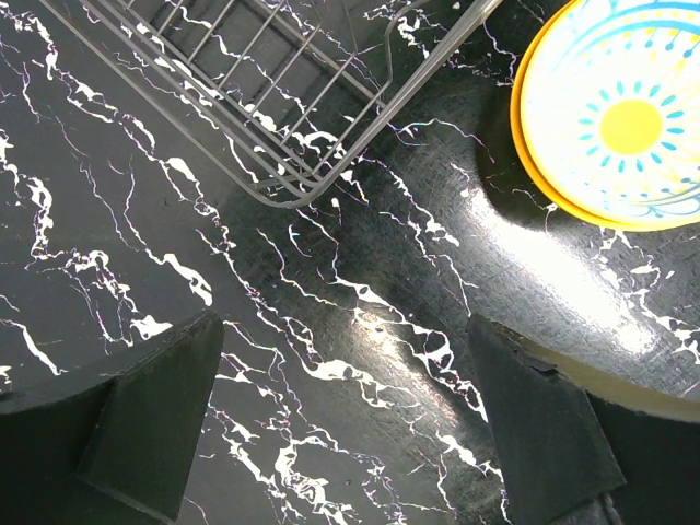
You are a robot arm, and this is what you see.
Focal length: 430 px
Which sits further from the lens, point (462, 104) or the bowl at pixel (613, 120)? point (462, 104)
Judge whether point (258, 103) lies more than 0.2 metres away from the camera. yep
